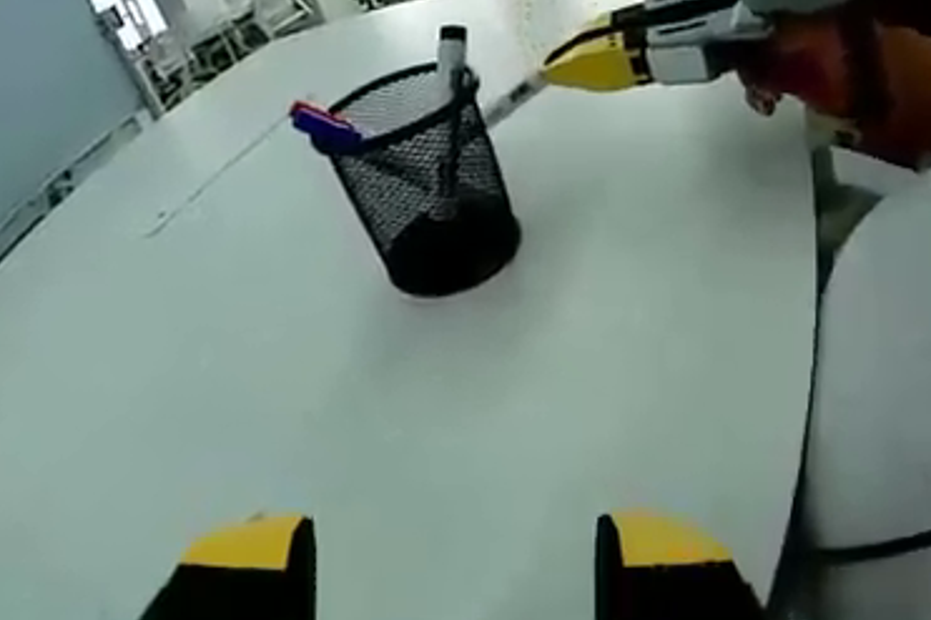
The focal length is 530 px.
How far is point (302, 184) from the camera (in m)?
0.45
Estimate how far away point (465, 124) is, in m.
0.24
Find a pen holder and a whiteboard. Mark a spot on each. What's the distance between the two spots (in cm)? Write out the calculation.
Pen holder: pixel (422, 179), depth: about 24.2 cm
Whiteboard: pixel (11, 106), depth: about 89.4 cm
Difference across the image: about 109.6 cm
Depth difference = 89.4 - 24.2 = 65.2 cm
Straight-line distance = sqrt(difference across the image^2 + depth difference^2) = sqrt(109.6^2 + 65.2^2) = 127.5 cm
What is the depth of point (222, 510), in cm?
21.7
